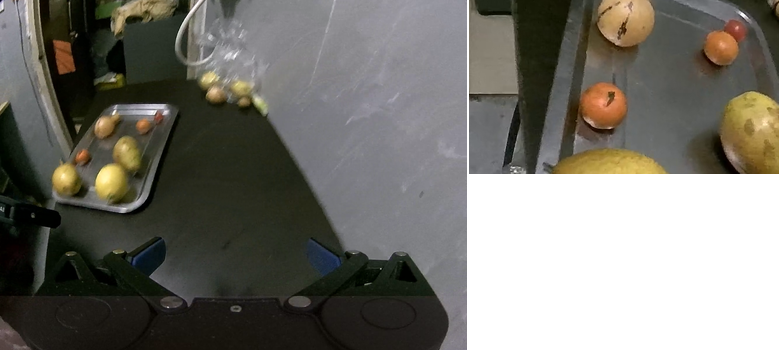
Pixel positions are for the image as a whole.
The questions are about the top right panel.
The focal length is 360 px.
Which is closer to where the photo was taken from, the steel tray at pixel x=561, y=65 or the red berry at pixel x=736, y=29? the steel tray
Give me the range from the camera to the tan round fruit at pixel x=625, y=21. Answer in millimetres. 264mm
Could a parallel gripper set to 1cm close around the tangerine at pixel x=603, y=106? no
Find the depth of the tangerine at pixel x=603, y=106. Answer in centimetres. 22.1cm
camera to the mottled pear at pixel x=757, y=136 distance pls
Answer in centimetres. 22.2cm
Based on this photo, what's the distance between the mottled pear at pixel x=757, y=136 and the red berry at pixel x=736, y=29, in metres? 0.160m
